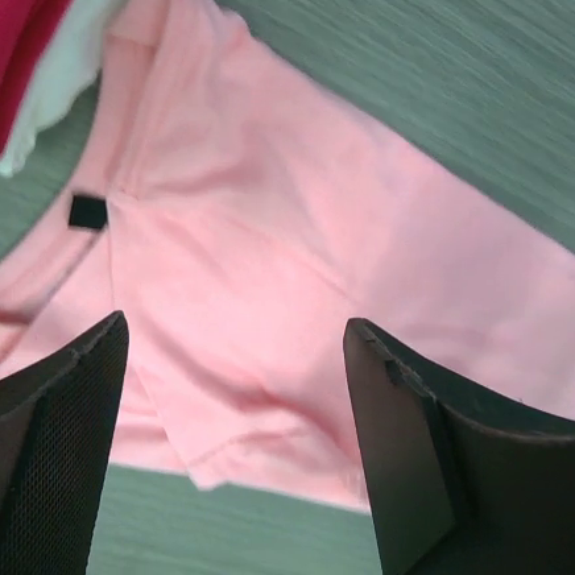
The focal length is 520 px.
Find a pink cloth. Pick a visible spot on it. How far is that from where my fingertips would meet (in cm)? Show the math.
Where the fingertips would meet: at (240, 324), depth ~ 14.9 cm
Pink cloth: at (274, 218), depth ~ 25.6 cm
Ahead = object depth - fingertip depth = 25.6 - 14.9 = 10.7 cm
Right of the fingertips ~ 1.5 cm
Down from the fingertips ~ -4.0 cm
Total distance = sqrt(ahead**2 + right**2 + down**2) = sqrt(10.7**2 + 1.5**2 + (-4.0)**2) = 11.5 cm
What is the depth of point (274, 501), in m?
0.324
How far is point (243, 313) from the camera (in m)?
0.269
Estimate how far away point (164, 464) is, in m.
0.292
